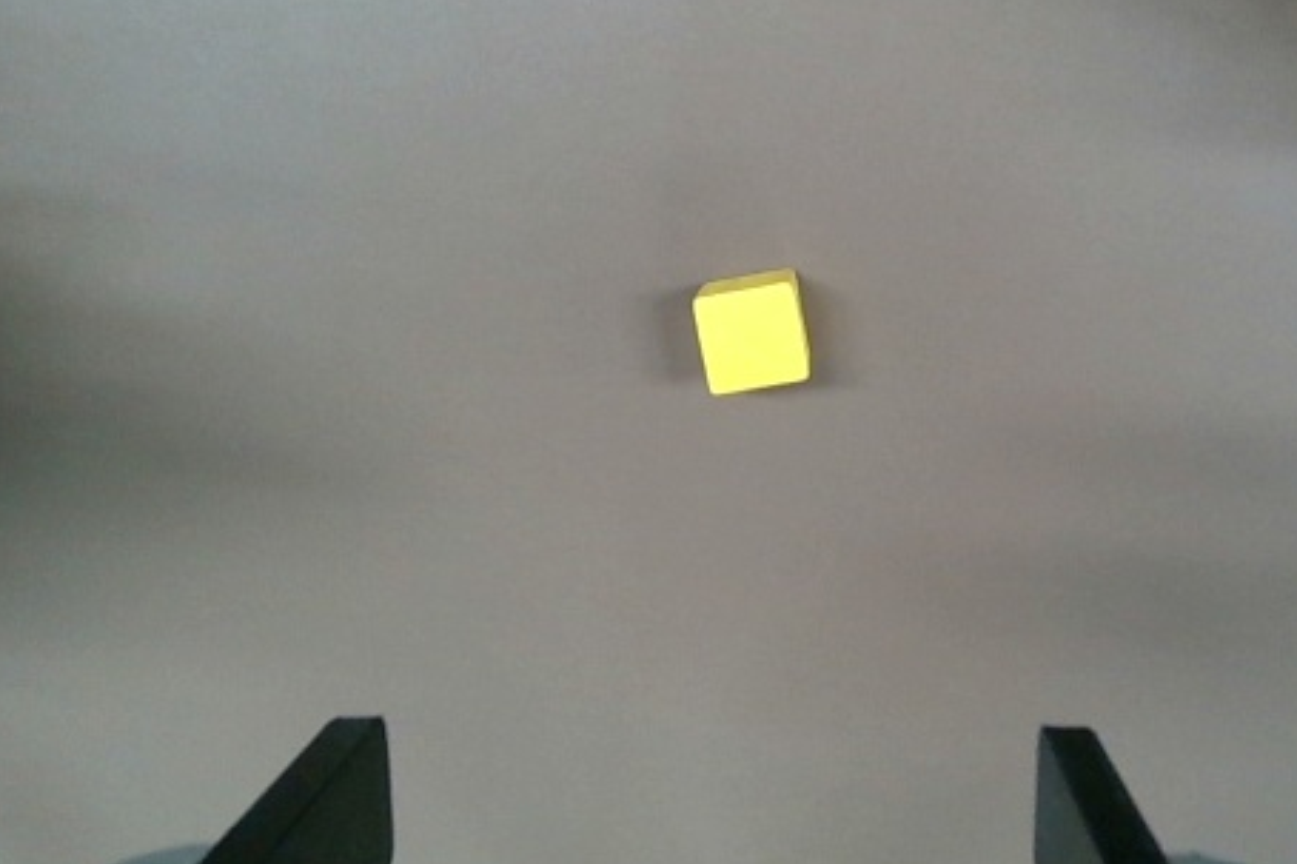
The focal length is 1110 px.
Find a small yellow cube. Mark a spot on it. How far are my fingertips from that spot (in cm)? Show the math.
Where the fingertips would meet: pixel (724, 754), depth ≈ 16.4 cm
Small yellow cube: pixel (748, 317), depth ≈ 52.9 cm
Ahead = object depth − fingertip depth = 52.9 − 16.4 = 36.5 cm
Right of the fingertips ≈ -1.2 cm
Down from the fingertips ≈ -7.6 cm
Total distance = √(ahead² + right² + down²) = √(36.5² + (-1.2)² + (-7.6)²) = 37.3 cm
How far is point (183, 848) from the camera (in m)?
0.66
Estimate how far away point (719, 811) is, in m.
0.65
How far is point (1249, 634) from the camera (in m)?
0.61
